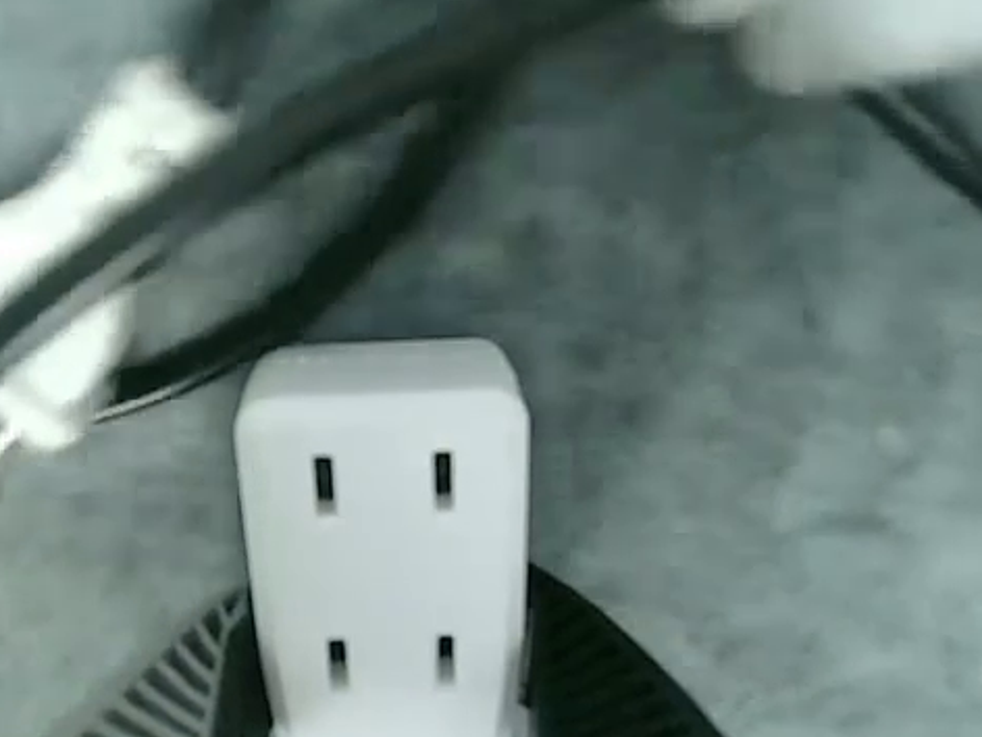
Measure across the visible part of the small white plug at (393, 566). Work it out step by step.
Physical size ≈ 3.0 cm
Edges: (251, 572), (525, 562)
Apparent size = √((525 − 251)² + (572 − 562)²) = 274 px
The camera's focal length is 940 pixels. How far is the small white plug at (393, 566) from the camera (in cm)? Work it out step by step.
Distance from the camera = focal length × physical size / apparent size = 940 × 3.0 / 274 = 10.3 cm
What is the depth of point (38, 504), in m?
0.118
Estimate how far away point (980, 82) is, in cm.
9.7
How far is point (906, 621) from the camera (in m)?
0.126
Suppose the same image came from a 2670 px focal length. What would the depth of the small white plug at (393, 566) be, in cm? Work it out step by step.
Distance from the camera = focal length × physical size / apparent size = 2670 × 3.0 / 274 = 29.2 cm
